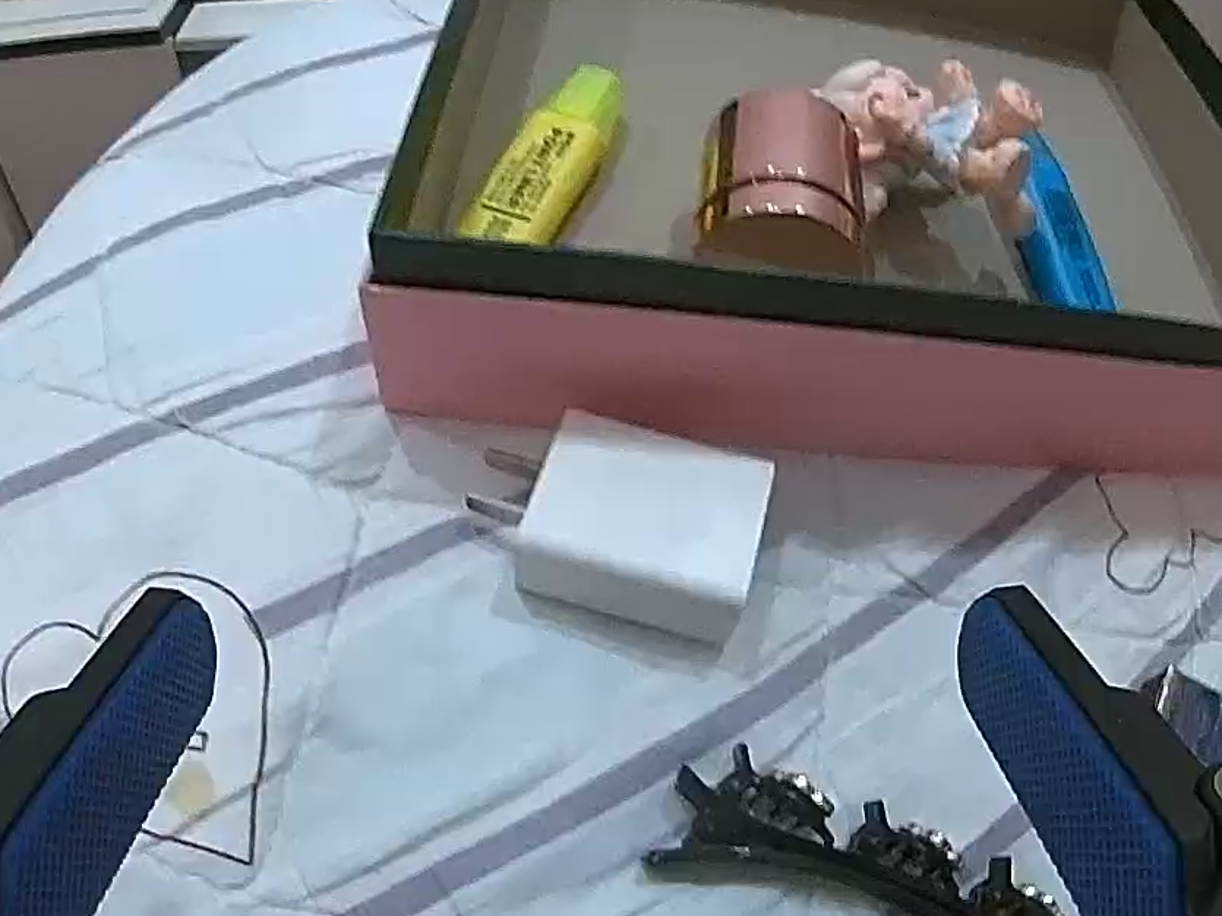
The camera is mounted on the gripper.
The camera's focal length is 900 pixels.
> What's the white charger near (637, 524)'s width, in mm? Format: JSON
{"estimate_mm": 50}
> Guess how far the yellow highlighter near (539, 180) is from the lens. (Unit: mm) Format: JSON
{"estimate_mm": 256}
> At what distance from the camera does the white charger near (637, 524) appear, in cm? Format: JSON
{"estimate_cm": 18.6}
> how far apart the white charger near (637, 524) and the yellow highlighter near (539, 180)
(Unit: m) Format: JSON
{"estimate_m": 0.112}
